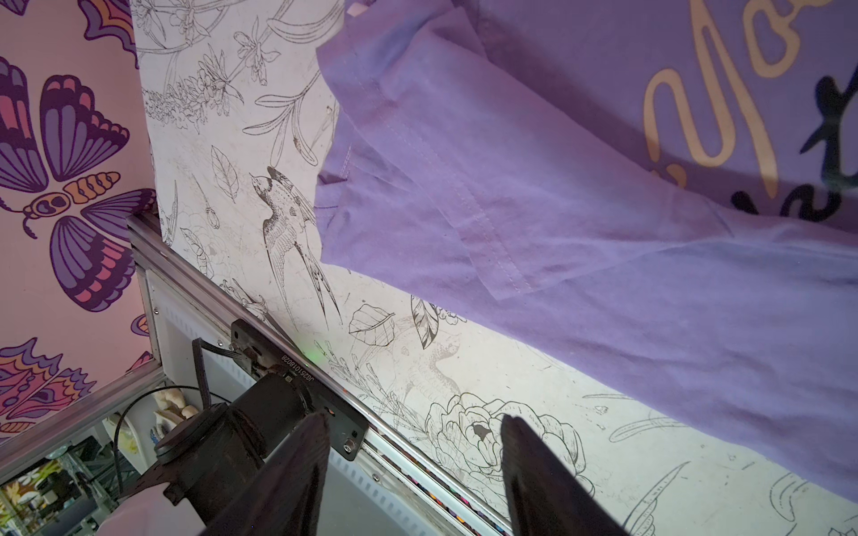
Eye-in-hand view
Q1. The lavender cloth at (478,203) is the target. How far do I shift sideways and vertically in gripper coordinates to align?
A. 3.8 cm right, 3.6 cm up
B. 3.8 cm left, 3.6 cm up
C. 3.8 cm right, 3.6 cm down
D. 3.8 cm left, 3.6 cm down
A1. A

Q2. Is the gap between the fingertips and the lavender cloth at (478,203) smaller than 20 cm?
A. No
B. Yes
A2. B

